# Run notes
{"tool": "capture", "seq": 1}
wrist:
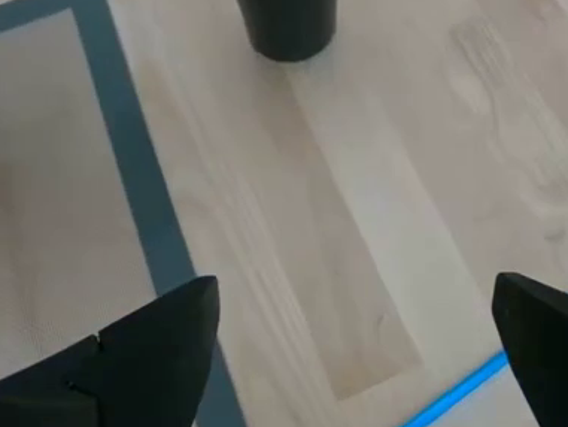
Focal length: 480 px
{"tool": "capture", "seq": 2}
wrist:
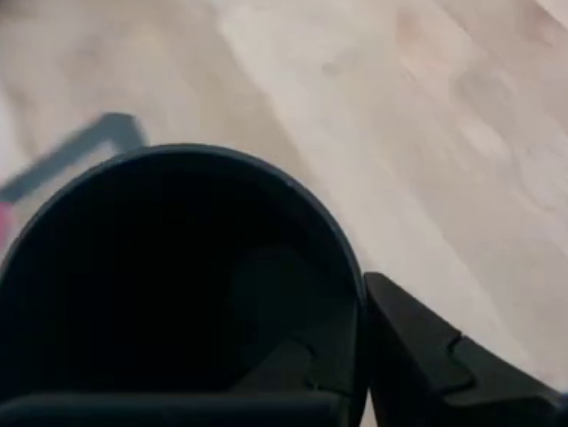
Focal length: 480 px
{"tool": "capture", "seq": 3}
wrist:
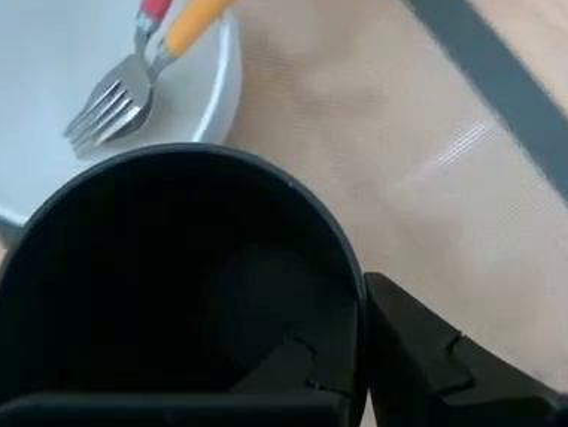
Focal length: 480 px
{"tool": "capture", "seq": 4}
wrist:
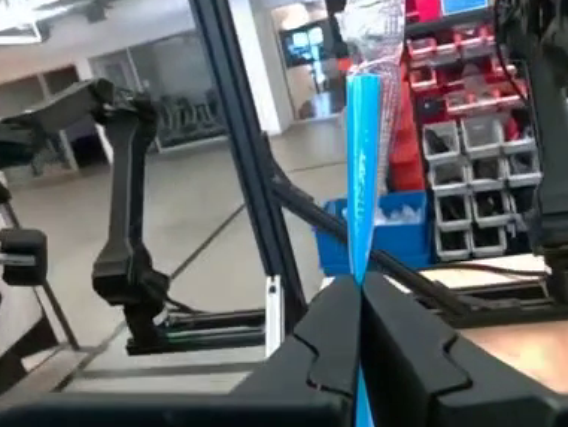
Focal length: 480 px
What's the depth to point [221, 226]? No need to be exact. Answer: 154 inches from the camera.
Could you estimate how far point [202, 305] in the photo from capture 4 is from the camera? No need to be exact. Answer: The depth is 106 inches.
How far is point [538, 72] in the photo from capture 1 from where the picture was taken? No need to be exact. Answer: Approximately 12 inches.
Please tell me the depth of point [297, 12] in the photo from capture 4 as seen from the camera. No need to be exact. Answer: I'd estimate 189 inches.
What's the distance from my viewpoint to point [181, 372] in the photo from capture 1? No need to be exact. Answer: I'd say 3 inches.
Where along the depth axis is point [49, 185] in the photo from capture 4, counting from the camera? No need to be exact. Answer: Close to 197 inches.
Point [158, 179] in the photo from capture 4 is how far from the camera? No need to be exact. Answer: The camera is 206 inches from point [158, 179] in the photo from capture 4.
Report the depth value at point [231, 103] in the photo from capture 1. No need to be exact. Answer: About 12 inches.
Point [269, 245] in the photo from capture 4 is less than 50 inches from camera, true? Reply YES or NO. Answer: YES
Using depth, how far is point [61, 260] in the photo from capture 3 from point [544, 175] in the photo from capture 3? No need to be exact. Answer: They're about 8 inches apart.
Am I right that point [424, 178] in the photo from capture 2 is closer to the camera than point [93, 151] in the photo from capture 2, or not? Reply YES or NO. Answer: YES
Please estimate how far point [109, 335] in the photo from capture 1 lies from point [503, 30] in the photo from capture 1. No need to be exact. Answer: About 13 inches.
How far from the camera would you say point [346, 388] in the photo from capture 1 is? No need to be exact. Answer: Somewhere near 10 inches.
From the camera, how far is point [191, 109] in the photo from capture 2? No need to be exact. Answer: It's roughly 15 inches from the lens.
